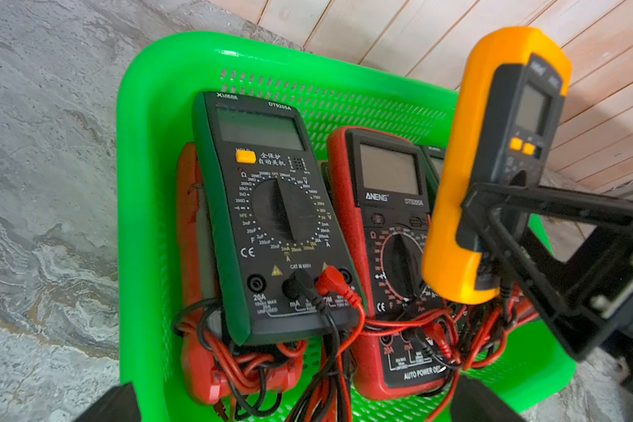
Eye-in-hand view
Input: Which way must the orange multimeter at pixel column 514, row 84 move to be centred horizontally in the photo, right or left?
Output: Left.
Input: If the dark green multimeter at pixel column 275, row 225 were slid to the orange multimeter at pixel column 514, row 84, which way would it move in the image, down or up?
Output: Up.
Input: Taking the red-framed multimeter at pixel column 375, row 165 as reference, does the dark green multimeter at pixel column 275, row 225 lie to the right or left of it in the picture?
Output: Left.
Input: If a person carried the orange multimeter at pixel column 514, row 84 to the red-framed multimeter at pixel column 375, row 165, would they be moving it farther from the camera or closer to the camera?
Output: Farther.
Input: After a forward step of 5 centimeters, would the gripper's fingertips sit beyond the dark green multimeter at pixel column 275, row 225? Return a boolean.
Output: False
